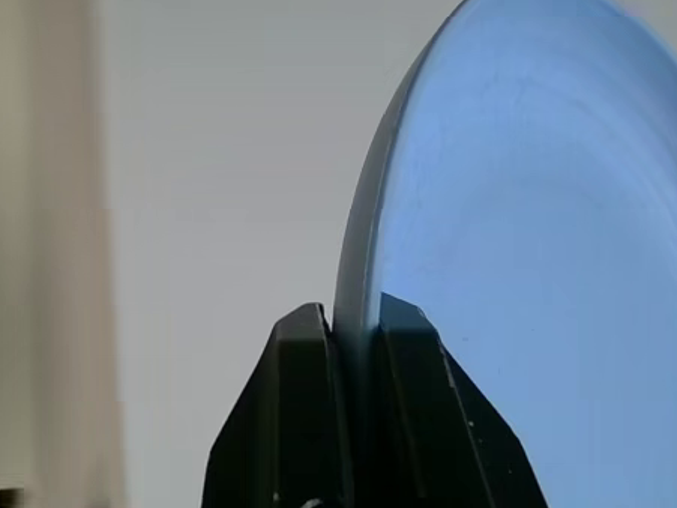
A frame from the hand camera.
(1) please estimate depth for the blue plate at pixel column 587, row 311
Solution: 165 millimetres, roughly.
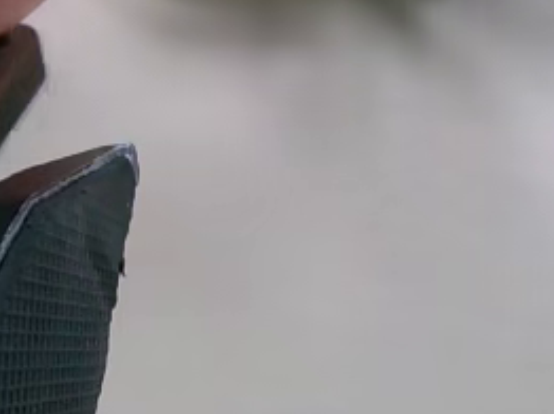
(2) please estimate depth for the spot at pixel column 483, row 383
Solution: 225 millimetres, roughly.
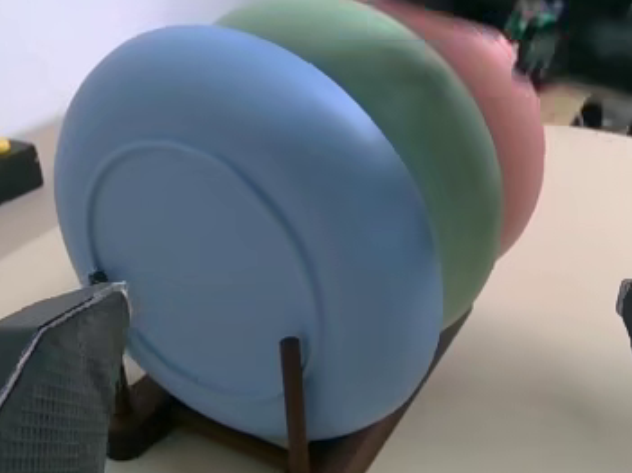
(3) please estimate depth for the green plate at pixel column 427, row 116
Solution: 275 millimetres, roughly.
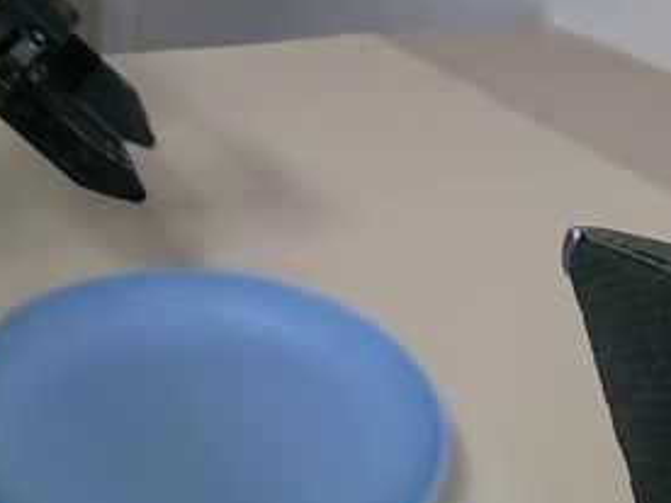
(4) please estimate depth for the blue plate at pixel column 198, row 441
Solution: 361 millimetres, roughly.
